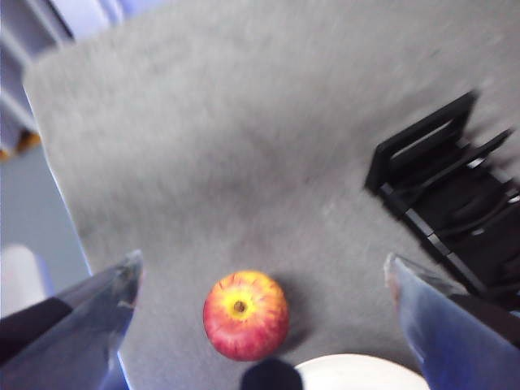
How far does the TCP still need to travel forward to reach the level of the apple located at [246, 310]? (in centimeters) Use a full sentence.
Only counting the approach direction, the apple located at [246, 310] is forward of the fingertip plane by 11.6 cm.
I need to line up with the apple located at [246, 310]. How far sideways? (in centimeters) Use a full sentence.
Laterally, the apple located at [246, 310] lies away from the gripper tips by 1.5 cm left.
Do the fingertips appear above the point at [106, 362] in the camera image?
Yes.
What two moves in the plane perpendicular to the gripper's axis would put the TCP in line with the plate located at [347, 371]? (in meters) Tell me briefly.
Move 0.065 m right and 0.168 m down.
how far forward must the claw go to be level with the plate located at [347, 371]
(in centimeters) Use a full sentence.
The approach depth from the fingertips to the plate located at [347, 371] is about 10.9 cm.
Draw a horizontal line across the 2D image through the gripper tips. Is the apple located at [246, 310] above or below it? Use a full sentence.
The apple located at [246, 310] appears below the gripper tips in the 2D image.
